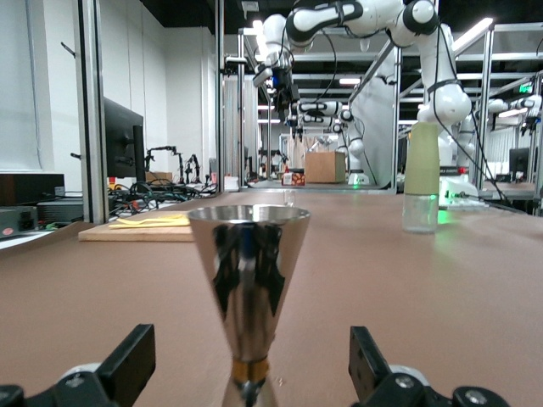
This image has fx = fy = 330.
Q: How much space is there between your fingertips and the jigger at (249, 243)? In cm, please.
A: 5.6 cm
